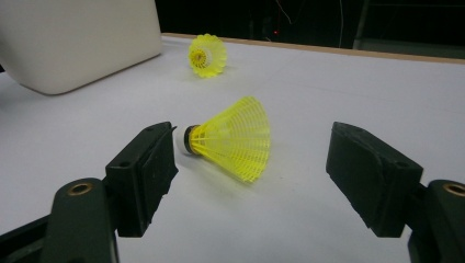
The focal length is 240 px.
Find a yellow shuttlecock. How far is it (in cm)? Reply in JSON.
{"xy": [229, 139], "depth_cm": 19.3}
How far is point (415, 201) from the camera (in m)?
0.07
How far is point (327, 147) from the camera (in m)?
0.21
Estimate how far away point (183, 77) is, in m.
0.38
